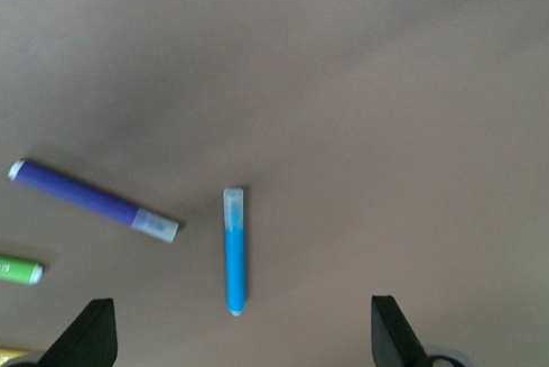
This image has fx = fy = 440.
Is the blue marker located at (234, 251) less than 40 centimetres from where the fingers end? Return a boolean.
true
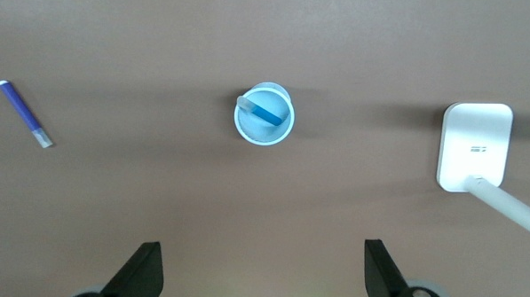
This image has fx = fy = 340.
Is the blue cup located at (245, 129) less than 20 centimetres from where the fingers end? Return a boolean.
false
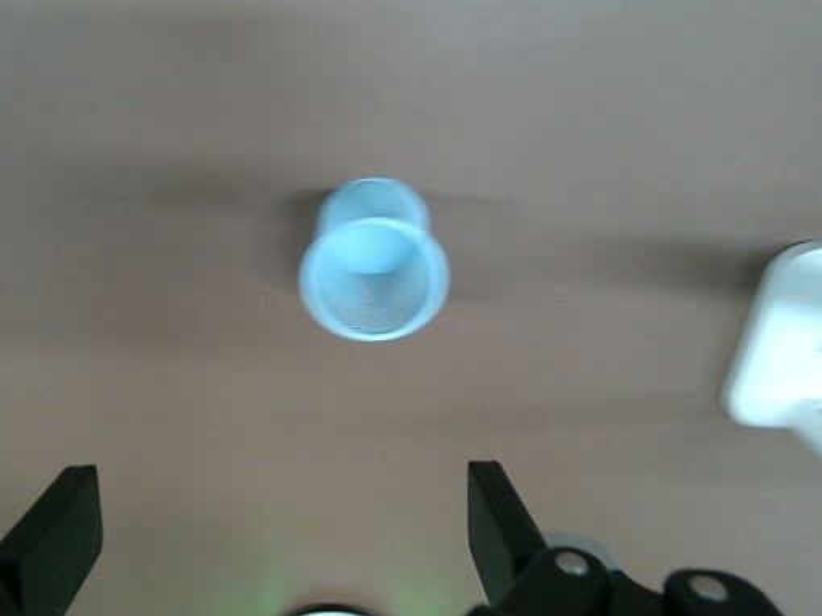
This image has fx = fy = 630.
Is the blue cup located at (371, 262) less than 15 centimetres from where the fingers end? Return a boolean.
false
